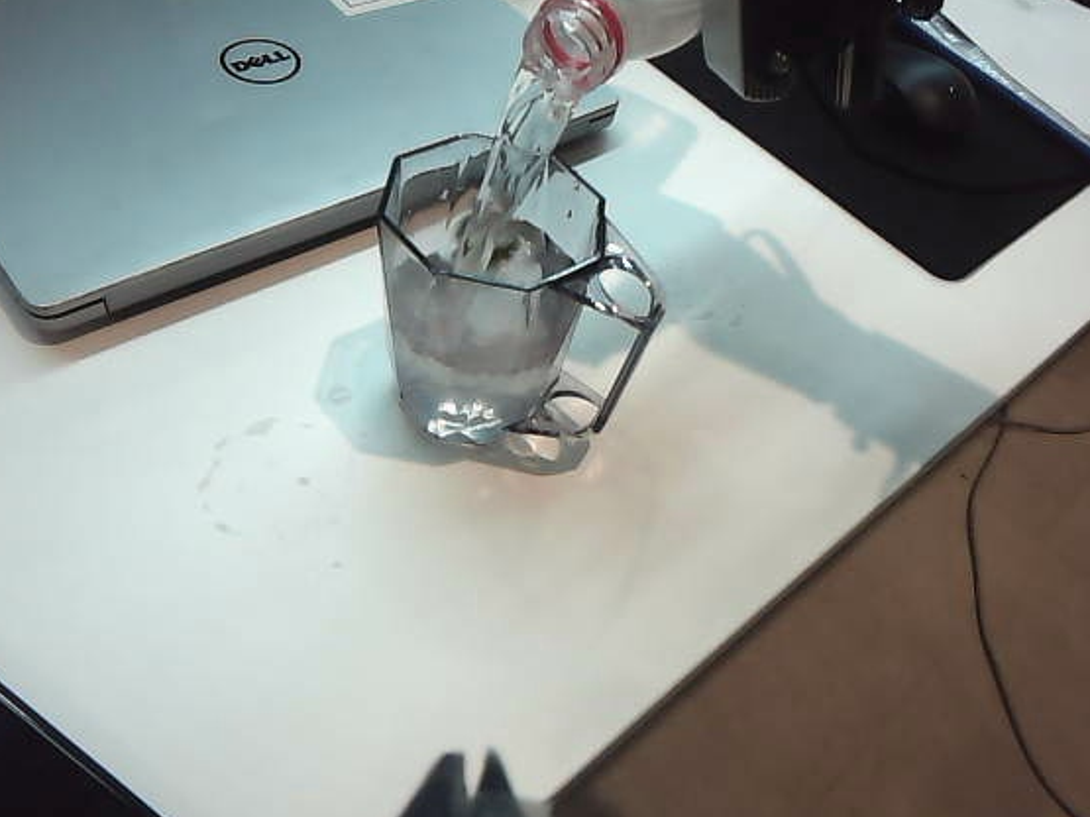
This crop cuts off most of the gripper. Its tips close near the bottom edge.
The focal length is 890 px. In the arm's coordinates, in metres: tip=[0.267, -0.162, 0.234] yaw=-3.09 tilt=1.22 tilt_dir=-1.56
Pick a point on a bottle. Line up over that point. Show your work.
Bottle: at (615, 8)
Where the gripper would land: below the image
Offset right in the image ≈ 0.028 m
Offset up in the image ≈ 0.274 m
Image right, in the arm's axes = (cos(yaw), sin(yaw)) = (cos(-3.09), sin(-3.09)) = (-0.999, -0.052)
Image up, in the arm's axes = (-sin(yaw), cos(yaw)) = (0.052, -0.999)
Move = offset right × image right + offset up × image up = 0.028 × (-0.999, -0.052) + 0.274 × (0.052, -0.999) = (-0.014, -0.275) m
Goal = tip + move = (0.267, -0.162) + (-0.014, -0.275) = (0.253, -0.437) m
Distance to move = √((-0.014)² + (-0.275)²) = 0.275 m
Lined up before the move (within 0.02 m)? 0.275 ≥ 0.02, so no
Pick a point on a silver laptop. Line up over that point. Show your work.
Silver laptop: at (140, 130)
Where the gripper would land: below the image
Offset right in the image ≈ -0.174 m
Offset up in the image ≈ 0.345 m
Image right, in the arm's axes = (cos(yaw), sin(yaw)) = (cos(-3.09), sin(-3.09)) = (-0.999, -0.052)
Image up, in the arm's axes = (-sin(yaw), cos(yaw)) = (0.052, -0.999)
Move = offset right × image right + offset up × image up = -0.174 × (-0.999, -0.052) + 0.345 × (0.052, -0.999) = (0.192, -0.336) m
Goal = tip + move = (0.267, -0.162) + (0.192, -0.336) = (0.459, -0.498) m
Distance to move = √(0.192² + (-0.336)²) = 0.387 m
Lined up before the move (within 0.02 m)? 0.387 ≥ 0.02, so no
